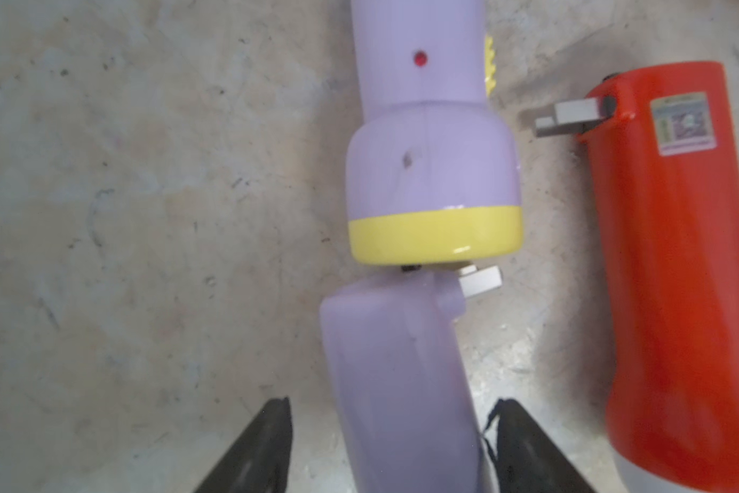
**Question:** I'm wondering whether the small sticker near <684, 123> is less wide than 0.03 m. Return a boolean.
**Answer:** True

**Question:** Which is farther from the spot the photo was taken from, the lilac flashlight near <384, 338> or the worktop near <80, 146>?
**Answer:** The worktop.

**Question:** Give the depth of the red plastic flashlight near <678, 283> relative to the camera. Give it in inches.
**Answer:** 3.7 in.

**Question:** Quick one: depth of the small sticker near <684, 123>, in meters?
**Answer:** 0.095 m.

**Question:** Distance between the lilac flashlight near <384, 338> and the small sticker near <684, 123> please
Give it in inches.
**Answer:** 3.7 in.

